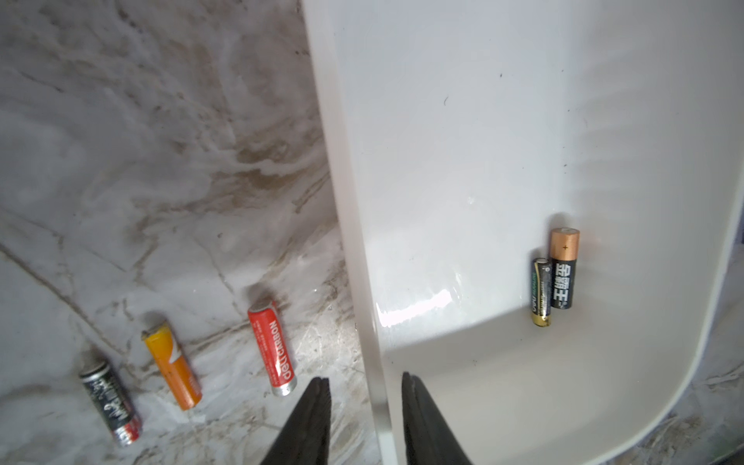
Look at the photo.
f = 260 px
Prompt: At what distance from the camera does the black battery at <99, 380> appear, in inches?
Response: 4.8 inches.

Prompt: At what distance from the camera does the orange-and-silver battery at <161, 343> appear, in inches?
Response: 4.9 inches.

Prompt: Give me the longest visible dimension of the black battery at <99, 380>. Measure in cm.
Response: 4.3 centimeters.

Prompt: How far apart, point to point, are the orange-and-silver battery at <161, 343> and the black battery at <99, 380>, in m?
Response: 0.032 meters.

